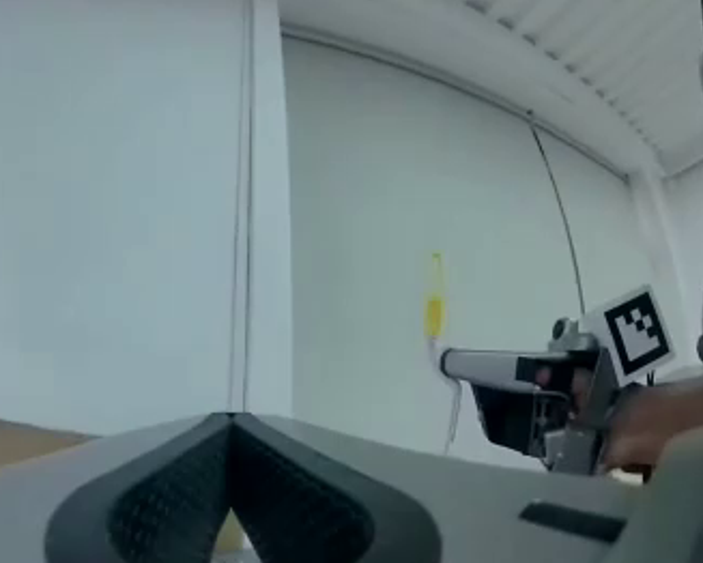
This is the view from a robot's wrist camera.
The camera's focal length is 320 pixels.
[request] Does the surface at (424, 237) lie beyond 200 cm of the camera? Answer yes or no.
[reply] No.
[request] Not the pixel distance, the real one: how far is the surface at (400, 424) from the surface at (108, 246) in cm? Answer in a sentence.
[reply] It comes to 99.5 cm.
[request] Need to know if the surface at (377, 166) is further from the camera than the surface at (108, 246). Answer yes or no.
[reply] Yes.
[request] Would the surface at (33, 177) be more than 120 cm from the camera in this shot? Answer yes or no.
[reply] No.
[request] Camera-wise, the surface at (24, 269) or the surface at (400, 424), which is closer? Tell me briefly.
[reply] Looks like the surface at (24, 269).
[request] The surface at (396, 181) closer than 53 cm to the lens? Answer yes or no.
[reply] No.
